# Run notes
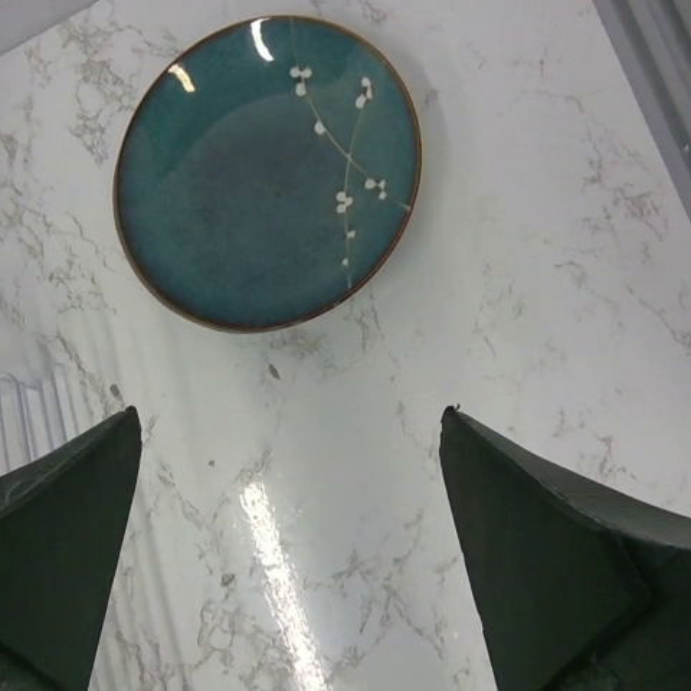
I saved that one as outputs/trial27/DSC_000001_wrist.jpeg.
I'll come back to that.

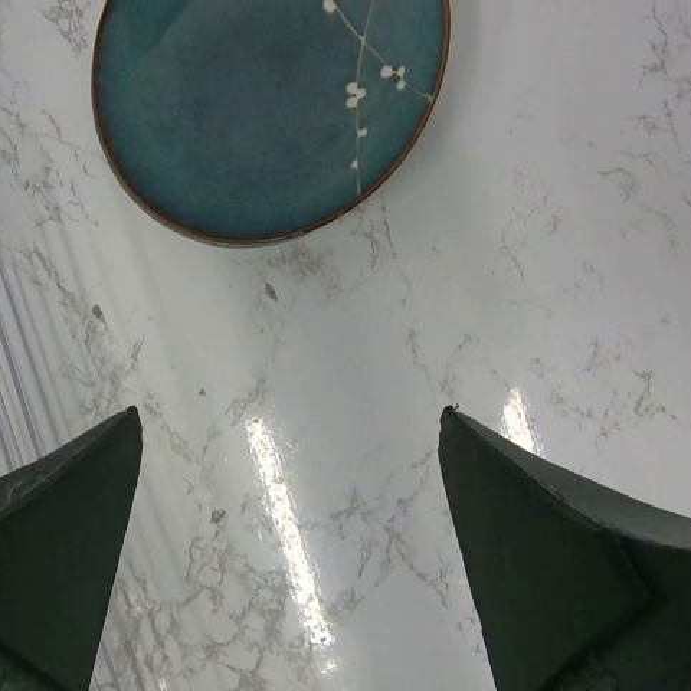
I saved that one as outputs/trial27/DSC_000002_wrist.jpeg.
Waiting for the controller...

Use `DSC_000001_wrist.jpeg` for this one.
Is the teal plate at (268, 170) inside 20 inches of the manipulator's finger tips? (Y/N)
Y
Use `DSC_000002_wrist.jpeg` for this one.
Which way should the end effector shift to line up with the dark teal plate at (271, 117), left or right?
left
